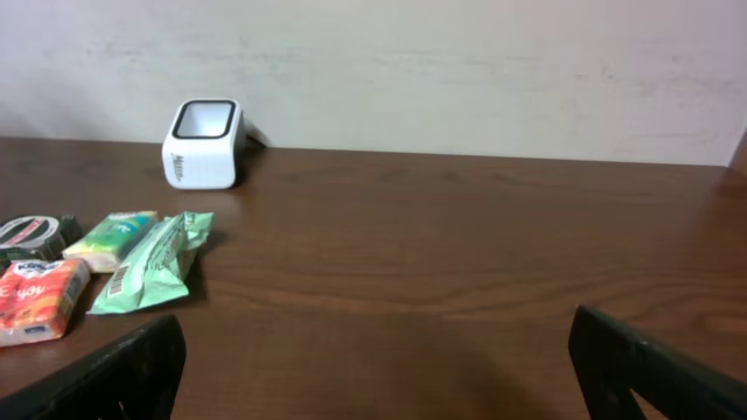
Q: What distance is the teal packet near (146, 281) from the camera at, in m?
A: 0.298m
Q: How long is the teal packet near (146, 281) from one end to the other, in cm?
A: 10.5cm
